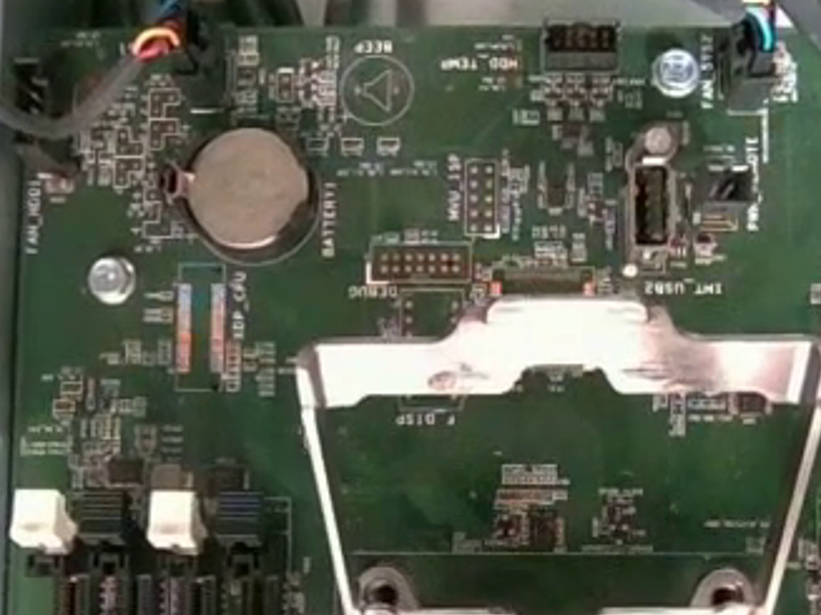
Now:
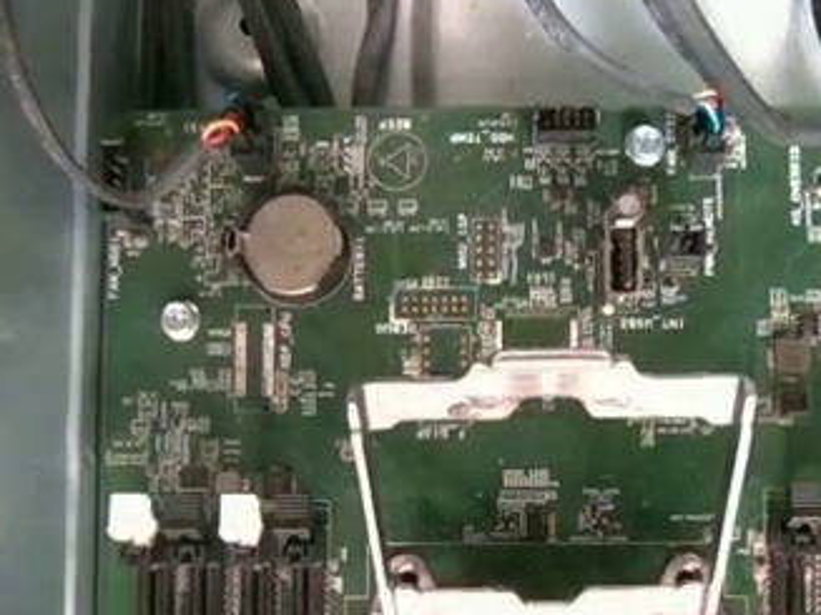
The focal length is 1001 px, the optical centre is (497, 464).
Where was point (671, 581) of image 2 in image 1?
[706, 601]
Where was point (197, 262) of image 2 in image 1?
[133, 210]
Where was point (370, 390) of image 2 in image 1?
[326, 352]
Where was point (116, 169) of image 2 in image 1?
[33, 93]
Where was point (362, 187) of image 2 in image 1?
[334, 121]
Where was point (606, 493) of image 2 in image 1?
[626, 493]
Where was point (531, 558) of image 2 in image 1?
[534, 572]
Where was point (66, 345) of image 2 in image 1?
out of view
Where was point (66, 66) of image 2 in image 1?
out of view
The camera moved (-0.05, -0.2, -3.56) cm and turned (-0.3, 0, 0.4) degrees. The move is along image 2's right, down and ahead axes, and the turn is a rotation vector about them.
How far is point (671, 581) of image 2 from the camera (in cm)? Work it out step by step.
Match in image 1: (706, 601)
Lens distortion: small
Corrected for the turn = (706, 601) rotated by (0.3, 0, -0.4) degrees = (707, 594)
Parallax in x = 707 - 671 = 36 px
Pixels from centre = 707 - 497 = 210 px
Depth = (focal length * move right - pixels from centre * move ahead) / parallax = (1001 * (-0.05) - 210 * (-3.56)) / 36 = (-50.05 - (-747.6)) / 36 = 697.55 / 36 = 19.4 cm
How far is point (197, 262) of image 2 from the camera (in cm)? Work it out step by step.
Match in image 1: (133, 210)
Lens distortion: small
Corrected for the turn = (133, 210) rotated by (0.3, 0, -0.4) degrees = (131, 207)
Parallax in x = 131 - 197 = -66 px
Pixels from centre = 131 - 497 = -366 px
Depth = (focal length * move right - pixels from centre * move ahead) / parallax = (1001 * (-0.05) - (-366) * (-3.56)) / (-66) = (-50.05 - 1302.96) / (-66) = -1353.01 / (-66) = 20.5 cm
